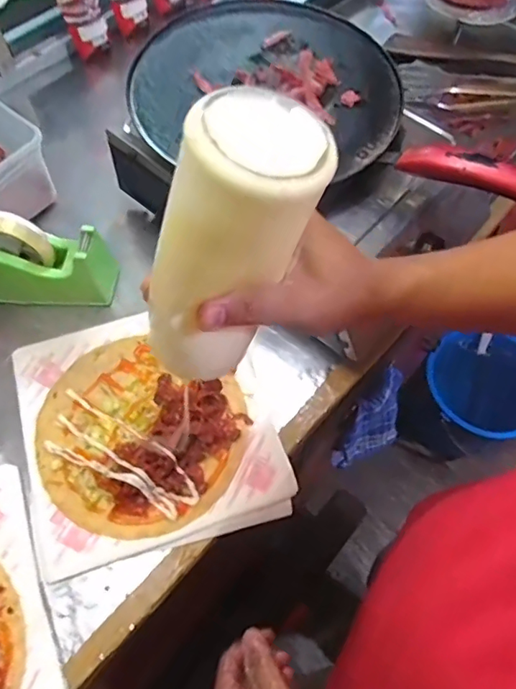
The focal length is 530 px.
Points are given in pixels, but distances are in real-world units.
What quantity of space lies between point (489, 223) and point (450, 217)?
0.159 feet

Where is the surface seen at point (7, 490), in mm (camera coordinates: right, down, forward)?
(-244, 142, 514)

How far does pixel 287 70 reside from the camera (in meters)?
0.599

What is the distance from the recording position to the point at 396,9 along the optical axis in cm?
81.7

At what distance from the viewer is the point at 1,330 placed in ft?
1.997

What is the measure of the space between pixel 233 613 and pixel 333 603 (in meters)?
0.262

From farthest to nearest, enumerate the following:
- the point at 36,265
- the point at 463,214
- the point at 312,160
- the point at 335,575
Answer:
the point at 335,575 > the point at 463,214 > the point at 36,265 > the point at 312,160

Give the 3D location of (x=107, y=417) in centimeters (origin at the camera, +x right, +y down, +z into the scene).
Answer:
(-15.6, 7.5, 54.5)

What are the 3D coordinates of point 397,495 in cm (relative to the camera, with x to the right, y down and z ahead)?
(38.3, 41.7, 145.4)

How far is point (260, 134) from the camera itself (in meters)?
0.227

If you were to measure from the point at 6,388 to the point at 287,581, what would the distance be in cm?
101.8

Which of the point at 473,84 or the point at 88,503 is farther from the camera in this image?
the point at 473,84

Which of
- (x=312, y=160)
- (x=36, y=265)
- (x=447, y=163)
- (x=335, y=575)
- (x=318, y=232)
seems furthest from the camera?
(x=335, y=575)

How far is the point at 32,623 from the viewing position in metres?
0.459

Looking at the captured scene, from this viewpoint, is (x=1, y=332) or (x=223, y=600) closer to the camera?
(x=1, y=332)

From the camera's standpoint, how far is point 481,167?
0.476 metres

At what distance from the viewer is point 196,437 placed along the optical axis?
534 millimetres

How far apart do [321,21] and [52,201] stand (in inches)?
15.61

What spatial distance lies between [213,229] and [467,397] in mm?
1137

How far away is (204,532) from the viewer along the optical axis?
0.507 m

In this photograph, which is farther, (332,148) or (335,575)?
(335,575)

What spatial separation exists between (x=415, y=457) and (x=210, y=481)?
1.114 metres

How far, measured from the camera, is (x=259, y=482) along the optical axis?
51.9 cm
